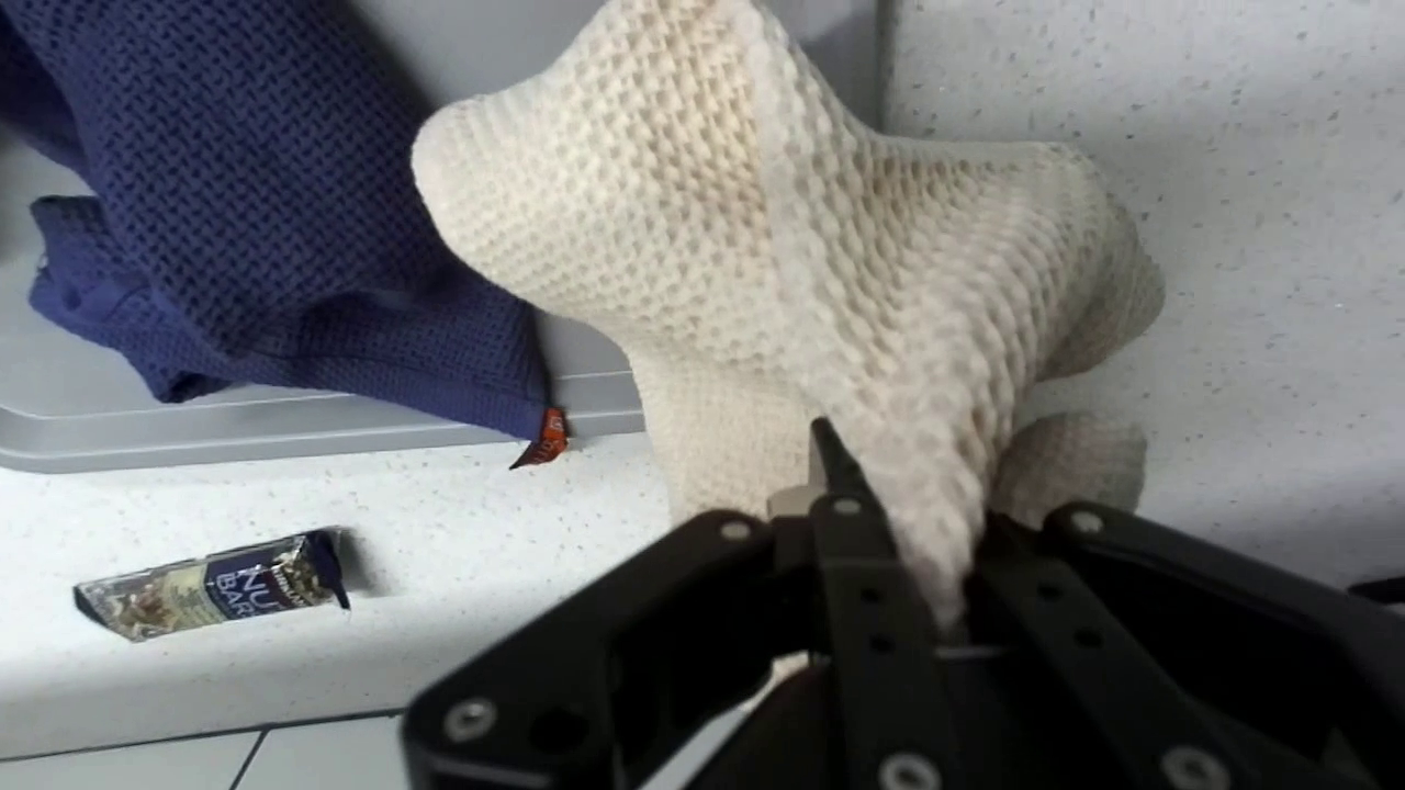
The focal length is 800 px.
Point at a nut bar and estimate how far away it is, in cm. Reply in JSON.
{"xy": [213, 584], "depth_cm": 38.9}
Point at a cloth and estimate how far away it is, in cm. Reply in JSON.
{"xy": [759, 241], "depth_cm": 15.0}
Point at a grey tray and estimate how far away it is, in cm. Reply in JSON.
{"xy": [318, 433], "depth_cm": 33.8}
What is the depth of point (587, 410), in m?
0.327
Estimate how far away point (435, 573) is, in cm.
40.1
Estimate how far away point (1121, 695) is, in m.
0.079
